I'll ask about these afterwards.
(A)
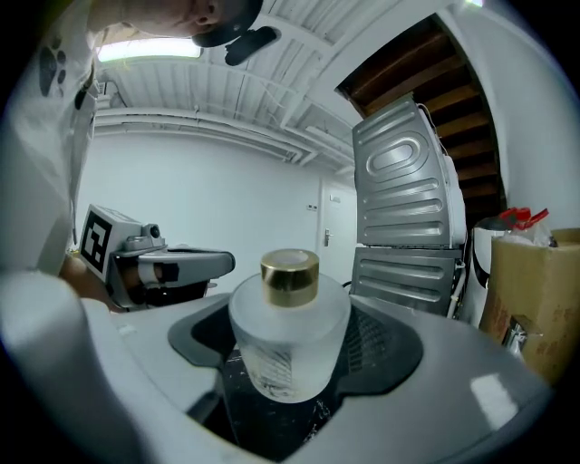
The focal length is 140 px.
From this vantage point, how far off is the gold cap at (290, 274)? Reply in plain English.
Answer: Depth: 0.06 metres.
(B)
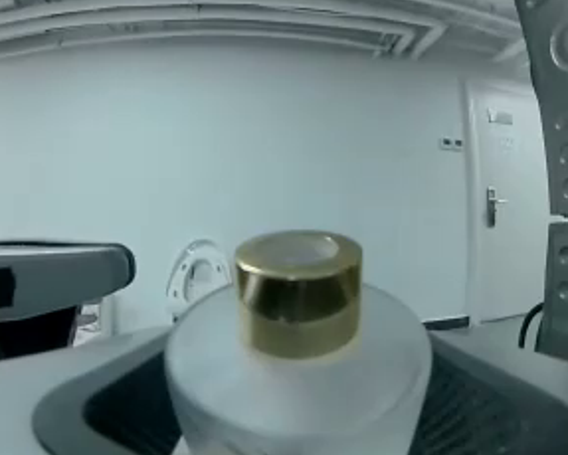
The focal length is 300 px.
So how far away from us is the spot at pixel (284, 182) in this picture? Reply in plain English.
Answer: Looks like 2.00 metres.
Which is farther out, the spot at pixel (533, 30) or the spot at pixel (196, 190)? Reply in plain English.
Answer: the spot at pixel (196, 190)
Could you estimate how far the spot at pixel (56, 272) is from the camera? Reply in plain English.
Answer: About 0.13 metres from the camera.
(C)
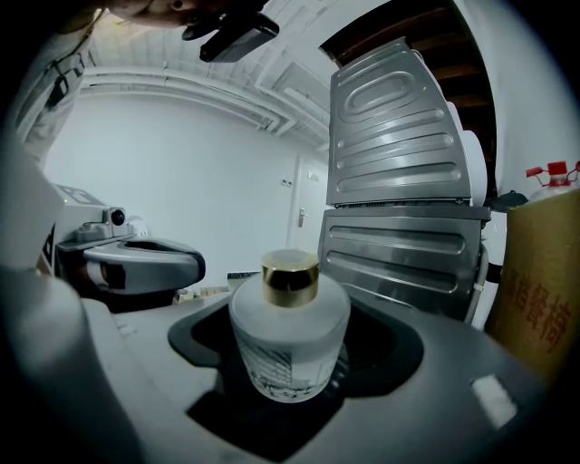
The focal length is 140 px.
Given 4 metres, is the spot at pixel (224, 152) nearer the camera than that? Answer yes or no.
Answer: Yes.
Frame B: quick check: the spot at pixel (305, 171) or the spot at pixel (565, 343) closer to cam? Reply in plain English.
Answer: The spot at pixel (565, 343) is closest.
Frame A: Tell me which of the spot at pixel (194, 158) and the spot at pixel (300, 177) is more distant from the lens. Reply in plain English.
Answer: Looks like the spot at pixel (300, 177).
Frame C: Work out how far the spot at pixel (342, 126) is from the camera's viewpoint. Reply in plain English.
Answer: That's 0.48 metres.
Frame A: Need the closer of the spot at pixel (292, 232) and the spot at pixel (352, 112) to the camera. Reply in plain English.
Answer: I'd say the spot at pixel (352, 112).
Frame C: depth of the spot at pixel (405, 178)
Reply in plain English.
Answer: It's 0.30 metres away.
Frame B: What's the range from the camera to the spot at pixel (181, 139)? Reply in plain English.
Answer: Maybe 1.94 metres.
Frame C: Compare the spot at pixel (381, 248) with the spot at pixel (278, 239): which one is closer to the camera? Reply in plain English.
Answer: Looks like the spot at pixel (381, 248).
